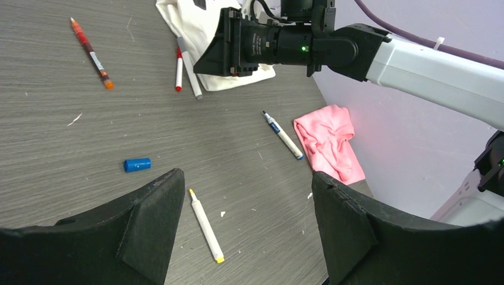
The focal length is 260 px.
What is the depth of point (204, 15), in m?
0.536
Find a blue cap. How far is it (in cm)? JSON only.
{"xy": [135, 164], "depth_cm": 33.4}
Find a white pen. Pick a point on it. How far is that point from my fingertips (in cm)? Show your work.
Where the fingertips would meet: pixel (247, 174), depth ≈ 14.9 cm
White pen: pixel (277, 129), depth ≈ 56.7 cm
Ahead = object depth - fingertip depth = 56.7 - 14.9 = 41.8 cm
Right of the fingertips ≈ 5.8 cm
Down from the fingertips ≈ -5.1 cm
Straight-line distance = √(ahead² + right² + down²) = √(41.8² + 5.8² + (-5.1)²) = 42.5 cm
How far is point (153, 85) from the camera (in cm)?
42.2
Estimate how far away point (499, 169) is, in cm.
29.1
